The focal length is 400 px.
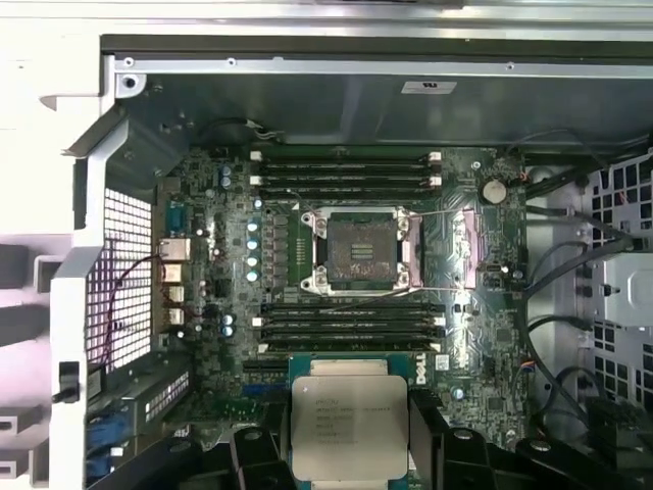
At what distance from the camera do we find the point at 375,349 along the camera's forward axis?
1.119ft

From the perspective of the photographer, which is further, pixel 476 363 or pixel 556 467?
pixel 476 363

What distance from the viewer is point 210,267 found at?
0.34 metres

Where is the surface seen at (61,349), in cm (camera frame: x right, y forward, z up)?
(-12.6, 19.0, -4.7)

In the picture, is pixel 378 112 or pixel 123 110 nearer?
pixel 123 110

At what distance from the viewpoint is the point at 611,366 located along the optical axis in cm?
33.3

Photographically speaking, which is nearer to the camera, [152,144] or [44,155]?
[152,144]

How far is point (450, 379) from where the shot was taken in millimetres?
344

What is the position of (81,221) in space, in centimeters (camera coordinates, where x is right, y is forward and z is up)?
(-12.7, 20.7, 1.5)

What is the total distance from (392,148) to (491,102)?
4.10 inches

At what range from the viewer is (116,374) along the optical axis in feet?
0.82

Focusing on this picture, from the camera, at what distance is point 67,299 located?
0.624ft

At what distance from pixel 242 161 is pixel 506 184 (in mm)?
230

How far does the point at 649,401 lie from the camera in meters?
0.29

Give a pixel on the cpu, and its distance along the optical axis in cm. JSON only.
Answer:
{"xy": [349, 425], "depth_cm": 14.4}

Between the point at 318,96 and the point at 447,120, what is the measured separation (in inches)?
4.21

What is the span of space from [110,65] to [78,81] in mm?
17

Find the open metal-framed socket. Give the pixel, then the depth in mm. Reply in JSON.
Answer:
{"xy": [361, 249], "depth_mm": 343}

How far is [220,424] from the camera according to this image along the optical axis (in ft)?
1.07
